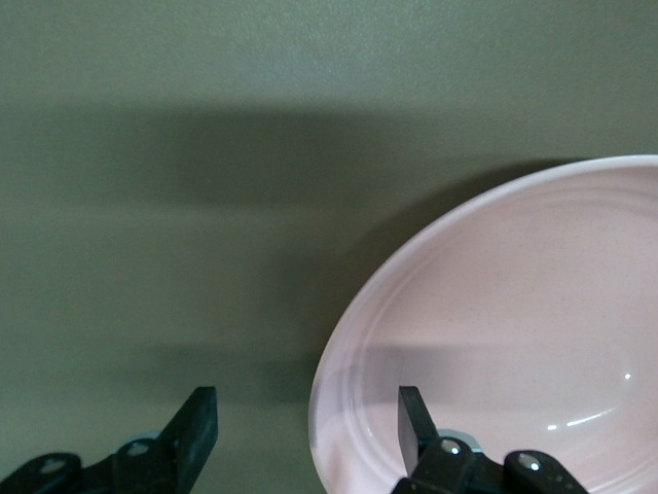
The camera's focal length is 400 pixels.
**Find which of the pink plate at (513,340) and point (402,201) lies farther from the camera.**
pink plate at (513,340)

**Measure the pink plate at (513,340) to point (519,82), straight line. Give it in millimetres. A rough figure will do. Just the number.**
99

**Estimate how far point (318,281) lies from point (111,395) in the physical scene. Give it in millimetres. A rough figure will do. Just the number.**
104

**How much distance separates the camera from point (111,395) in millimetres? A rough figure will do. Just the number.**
170

